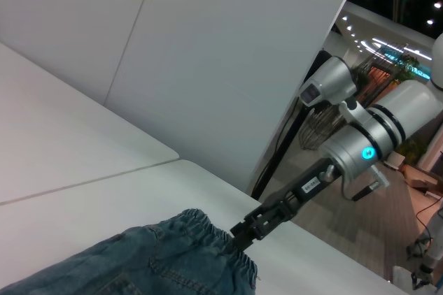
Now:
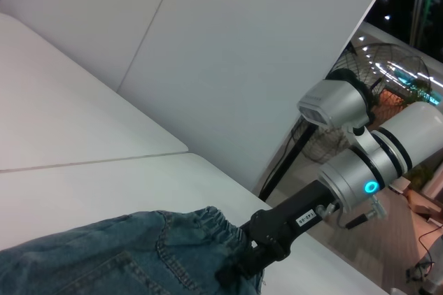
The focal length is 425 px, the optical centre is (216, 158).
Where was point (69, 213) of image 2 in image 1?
[67, 238]
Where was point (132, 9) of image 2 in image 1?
[111, 22]
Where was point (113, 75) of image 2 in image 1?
[99, 88]
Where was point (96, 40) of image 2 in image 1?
[78, 56]
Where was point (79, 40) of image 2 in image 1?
[61, 56]
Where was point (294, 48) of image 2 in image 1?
[273, 49]
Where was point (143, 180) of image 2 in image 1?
[137, 195]
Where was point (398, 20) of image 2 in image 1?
out of view
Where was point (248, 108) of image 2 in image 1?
[233, 110]
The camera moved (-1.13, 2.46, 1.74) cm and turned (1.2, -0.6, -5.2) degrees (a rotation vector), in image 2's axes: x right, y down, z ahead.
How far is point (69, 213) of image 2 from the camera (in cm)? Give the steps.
In image 1: (67, 238)
Lens distortion: small
Corrected for the turn = (67, 238) rotated by (-1.2, 0.6, 5.2) degrees = (64, 233)
Parallax in y = 233 - 213 = 20 px
Pixels from centre = 233 - 158 = 75 px
Depth = (focal length * move down - pixels from centre * move ahead) / parallax = (425 * 2.46 - 75 * 1.74) / 20 = (1045.5 - 130.5) / 20 = 915 / 20 = 45.8 cm
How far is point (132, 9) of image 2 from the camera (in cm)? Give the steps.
In image 1: (111, 22)
Lens distortion: small
Corrected for the turn = (111, 22) rotated by (-1.2, 0.6, 5.2) degrees = (129, 23)
Parallax in y = 23 - 9 = 14 px
Pixels from centre = 23 - 158 = -135 px
Depth = (focal length * move down - pixels from centre * move ahead) / parallax = (425 * 2.46 - (-135) * 1.74) / 14 = (1045.5 - (-234.9)) / 14 = 1280.4 / 14 = 91.5 cm
